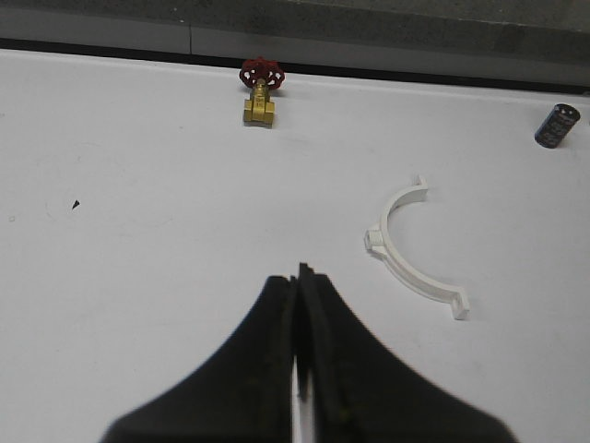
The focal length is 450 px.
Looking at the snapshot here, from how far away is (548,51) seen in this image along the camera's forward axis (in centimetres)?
58.5

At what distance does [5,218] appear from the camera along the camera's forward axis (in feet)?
1.30

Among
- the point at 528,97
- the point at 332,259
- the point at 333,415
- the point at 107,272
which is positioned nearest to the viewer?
the point at 333,415

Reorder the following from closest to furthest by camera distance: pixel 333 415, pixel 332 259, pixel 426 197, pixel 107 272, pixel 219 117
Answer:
pixel 333 415, pixel 107 272, pixel 332 259, pixel 426 197, pixel 219 117

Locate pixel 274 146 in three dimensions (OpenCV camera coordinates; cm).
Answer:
(-2.4, -6.0, 49.8)

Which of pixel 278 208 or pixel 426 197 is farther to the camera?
pixel 426 197

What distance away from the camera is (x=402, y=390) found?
0.07 metres

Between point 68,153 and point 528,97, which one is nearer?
point 68,153

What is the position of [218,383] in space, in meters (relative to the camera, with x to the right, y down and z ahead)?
(-0.012, 0.028, 0.070)

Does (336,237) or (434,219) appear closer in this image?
(336,237)

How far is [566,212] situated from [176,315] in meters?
0.41

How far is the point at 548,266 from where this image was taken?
17.30 inches

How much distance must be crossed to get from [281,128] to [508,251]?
0.886 ft

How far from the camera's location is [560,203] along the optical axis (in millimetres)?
497

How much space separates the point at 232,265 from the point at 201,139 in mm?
161

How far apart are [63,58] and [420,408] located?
598mm

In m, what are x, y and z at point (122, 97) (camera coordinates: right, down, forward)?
(-0.197, -0.117, 0.515)

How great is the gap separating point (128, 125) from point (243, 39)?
0.584 feet

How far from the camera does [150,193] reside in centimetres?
43.4

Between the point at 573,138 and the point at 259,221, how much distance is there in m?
0.42

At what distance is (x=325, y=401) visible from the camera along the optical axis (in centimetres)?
6.9

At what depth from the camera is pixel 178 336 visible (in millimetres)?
350

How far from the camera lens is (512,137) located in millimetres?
558
